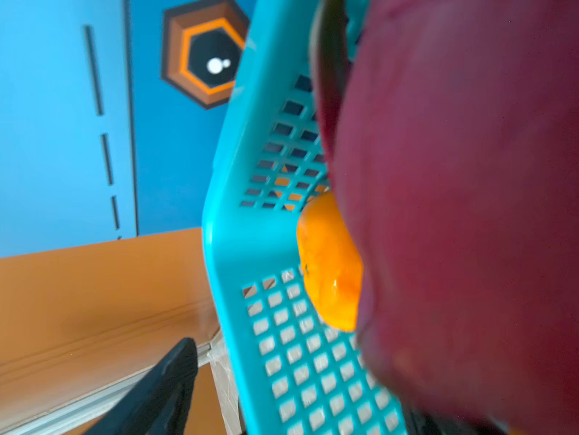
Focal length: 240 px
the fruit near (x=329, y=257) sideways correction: 1.9 centimeters to the right
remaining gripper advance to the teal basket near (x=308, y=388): 1.9 centimeters
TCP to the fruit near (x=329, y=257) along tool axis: 3.3 centimeters
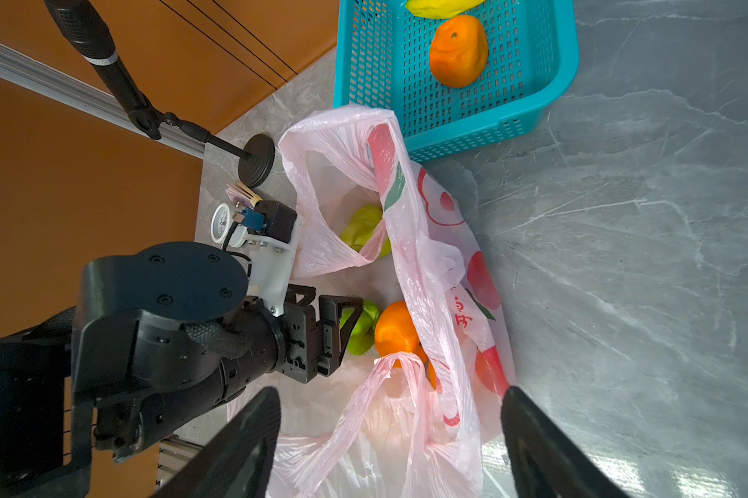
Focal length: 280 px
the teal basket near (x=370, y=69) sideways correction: 2.3 centimeters to the left
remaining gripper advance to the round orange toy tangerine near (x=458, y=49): 34.3 centimeters
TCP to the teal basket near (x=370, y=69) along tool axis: 41.4 centimeters
